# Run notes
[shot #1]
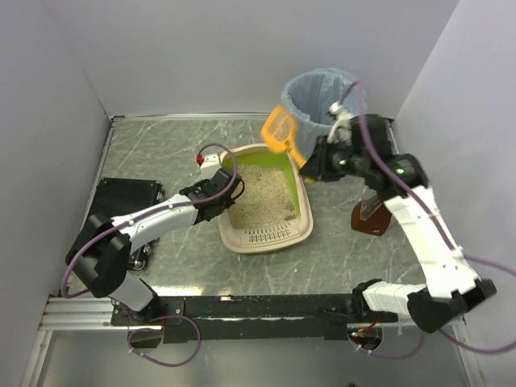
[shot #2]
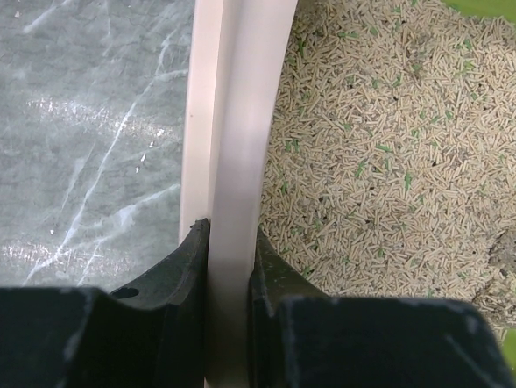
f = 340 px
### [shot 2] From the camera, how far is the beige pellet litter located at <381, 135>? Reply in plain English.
Estimated at 9.3 in.

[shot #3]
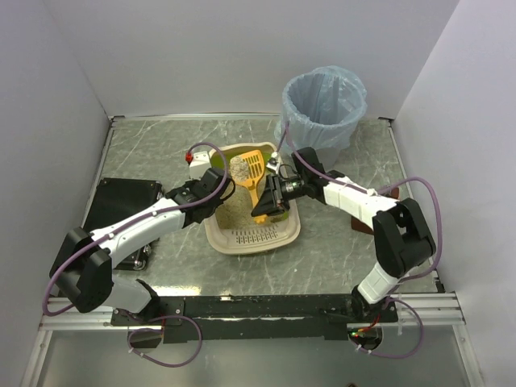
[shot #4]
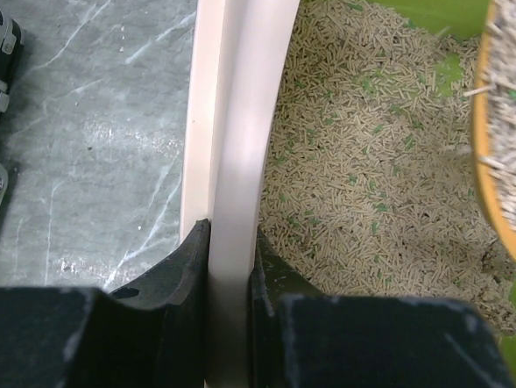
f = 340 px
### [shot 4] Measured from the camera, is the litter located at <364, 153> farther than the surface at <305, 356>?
yep

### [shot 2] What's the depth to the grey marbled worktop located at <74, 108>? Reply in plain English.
I'd estimate 8.4 in.

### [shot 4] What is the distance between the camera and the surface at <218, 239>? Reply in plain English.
It's roughly 3.6 in from the lens.

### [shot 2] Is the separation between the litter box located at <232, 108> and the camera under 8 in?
yep

